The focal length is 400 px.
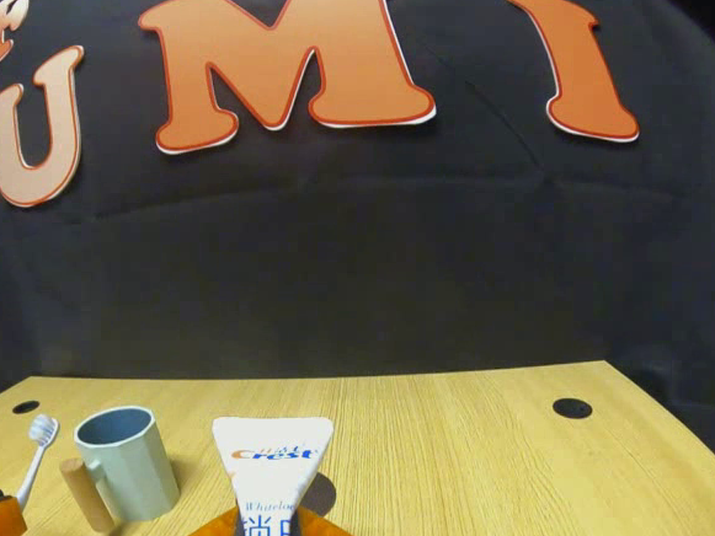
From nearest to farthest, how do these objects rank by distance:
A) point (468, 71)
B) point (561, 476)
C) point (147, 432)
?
point (147, 432), point (561, 476), point (468, 71)

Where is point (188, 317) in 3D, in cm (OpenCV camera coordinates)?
(-24.3, 7.8, 53.1)

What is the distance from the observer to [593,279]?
1.517 ft

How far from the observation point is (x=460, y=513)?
0.819ft

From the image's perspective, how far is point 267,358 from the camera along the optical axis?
0.54 m

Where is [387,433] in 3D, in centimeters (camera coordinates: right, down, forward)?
(3.8, 19.3, 38.4)

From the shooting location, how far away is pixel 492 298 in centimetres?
48.7

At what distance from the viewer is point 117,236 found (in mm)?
503

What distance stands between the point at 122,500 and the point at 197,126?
482 millimetres

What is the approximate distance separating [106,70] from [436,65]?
1.475ft

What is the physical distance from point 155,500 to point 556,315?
521 millimetres

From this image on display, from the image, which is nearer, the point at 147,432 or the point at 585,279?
the point at 147,432

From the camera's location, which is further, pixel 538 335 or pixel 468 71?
pixel 538 335

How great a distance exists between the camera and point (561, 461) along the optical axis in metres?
0.30

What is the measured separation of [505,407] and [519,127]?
36.9cm

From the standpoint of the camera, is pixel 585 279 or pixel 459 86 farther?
pixel 585 279

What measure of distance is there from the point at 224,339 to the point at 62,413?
0.29 meters

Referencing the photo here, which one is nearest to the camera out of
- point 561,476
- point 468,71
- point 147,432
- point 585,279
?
point 147,432

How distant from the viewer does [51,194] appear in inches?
19.30

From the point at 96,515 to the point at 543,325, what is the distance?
0.55 m

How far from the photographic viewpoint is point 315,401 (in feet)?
1.52

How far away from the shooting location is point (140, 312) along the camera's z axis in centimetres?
53.5

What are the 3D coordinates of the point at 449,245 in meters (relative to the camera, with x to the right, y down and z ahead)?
(0.112, -0.034, 0.471)
